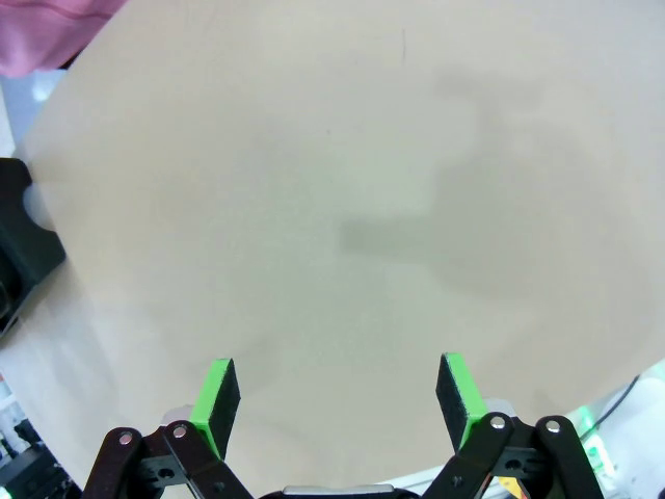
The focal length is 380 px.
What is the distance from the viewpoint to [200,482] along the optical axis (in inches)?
2.78

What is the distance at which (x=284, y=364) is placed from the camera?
35.2 cm

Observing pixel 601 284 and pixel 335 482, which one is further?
pixel 335 482

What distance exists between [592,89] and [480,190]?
0.13 m

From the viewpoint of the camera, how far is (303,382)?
0.35 m

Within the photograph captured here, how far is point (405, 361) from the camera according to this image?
1.060 feet

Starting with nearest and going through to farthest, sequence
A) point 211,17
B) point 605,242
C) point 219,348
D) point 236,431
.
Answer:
point 605,242, point 211,17, point 219,348, point 236,431

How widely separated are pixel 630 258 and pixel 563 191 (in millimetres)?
90

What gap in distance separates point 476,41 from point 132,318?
1.444 ft

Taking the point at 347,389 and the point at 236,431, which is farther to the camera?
the point at 236,431

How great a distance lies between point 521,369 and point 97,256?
18.16 inches

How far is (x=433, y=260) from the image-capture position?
0.972 ft

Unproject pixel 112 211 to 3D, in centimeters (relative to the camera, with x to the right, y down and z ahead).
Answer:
(-24.0, -4.4, 35.8)

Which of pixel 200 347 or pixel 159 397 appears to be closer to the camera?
pixel 200 347

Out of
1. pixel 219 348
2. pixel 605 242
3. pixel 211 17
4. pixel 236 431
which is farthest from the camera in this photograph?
pixel 236 431

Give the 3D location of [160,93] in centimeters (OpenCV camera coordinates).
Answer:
(-16.7, -15.3, 31.4)

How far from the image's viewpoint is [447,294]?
30.0cm

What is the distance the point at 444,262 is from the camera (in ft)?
0.97

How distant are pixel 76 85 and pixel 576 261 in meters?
0.54

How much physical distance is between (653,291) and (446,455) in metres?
0.26

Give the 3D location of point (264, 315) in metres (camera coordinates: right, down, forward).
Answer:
(-0.065, 0.059, 0.343)

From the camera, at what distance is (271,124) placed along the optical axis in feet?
0.98

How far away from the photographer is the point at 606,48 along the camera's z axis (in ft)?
0.72
